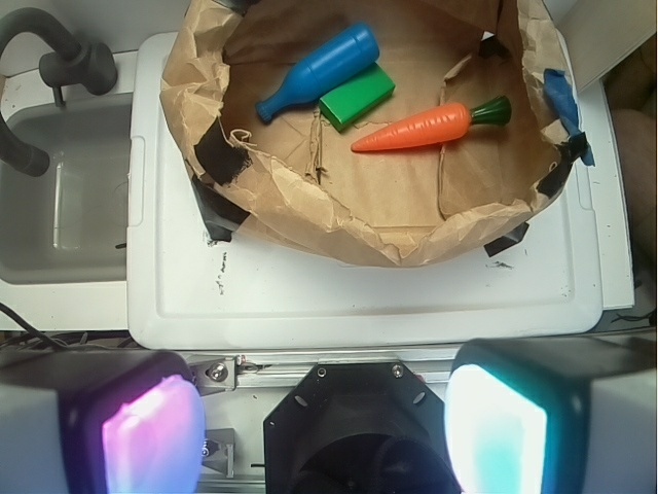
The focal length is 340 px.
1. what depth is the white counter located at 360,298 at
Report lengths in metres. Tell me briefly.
0.284 m, roughly.
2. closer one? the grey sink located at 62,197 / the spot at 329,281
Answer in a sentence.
The spot at 329,281 is closer to the camera.
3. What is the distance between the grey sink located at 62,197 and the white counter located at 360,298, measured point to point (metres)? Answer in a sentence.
The distance is about 0.324 m.
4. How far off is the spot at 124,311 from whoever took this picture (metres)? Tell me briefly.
Roughly 0.305 m from the viewpoint.
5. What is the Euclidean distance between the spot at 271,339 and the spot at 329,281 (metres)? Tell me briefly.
approx 0.068 m
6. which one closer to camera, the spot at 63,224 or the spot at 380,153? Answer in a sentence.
Pretty sure it's the spot at 380,153.
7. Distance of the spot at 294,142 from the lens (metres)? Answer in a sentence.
It's about 0.292 m away.
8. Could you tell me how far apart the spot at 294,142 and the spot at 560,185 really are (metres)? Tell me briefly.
Best guess: 0.200 m.
